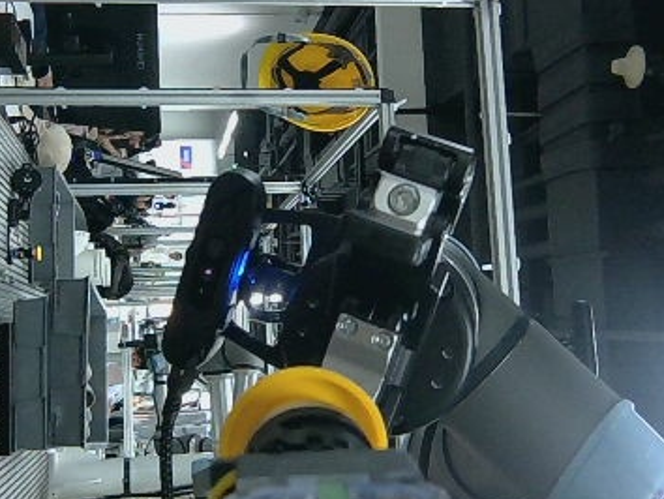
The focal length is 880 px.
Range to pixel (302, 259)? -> 33.8 centimetres
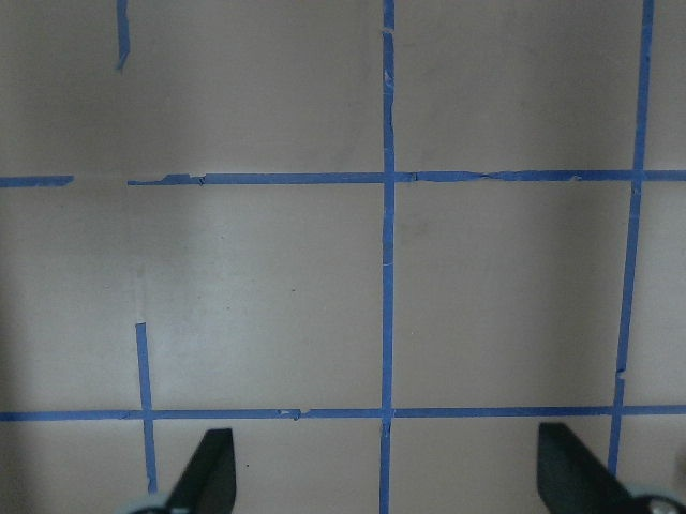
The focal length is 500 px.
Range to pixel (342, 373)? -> 51.5 centimetres
